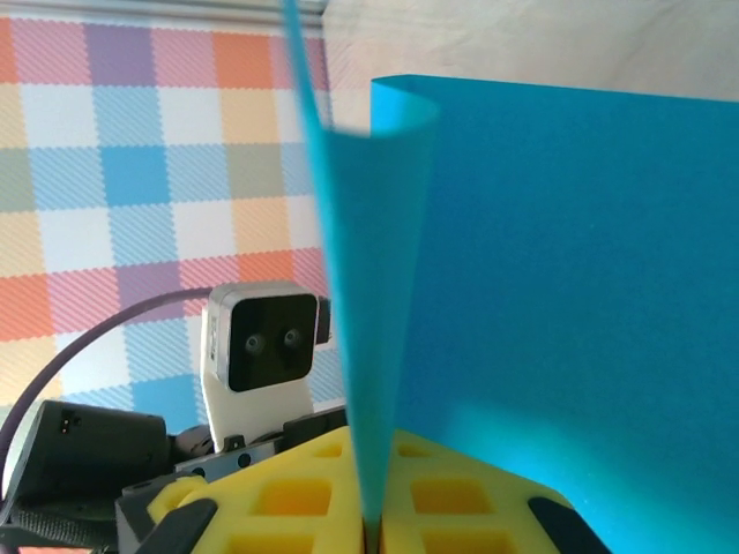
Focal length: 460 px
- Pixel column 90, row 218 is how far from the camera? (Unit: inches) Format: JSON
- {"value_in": 25.1}
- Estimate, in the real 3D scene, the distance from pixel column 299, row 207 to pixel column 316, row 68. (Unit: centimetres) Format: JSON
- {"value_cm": 21.9}
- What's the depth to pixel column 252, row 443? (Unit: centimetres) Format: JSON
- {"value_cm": 20.4}
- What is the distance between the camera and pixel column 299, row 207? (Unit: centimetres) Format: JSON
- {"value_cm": 74.3}
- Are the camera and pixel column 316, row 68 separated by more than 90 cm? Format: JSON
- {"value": false}
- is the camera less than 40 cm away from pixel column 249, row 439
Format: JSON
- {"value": true}
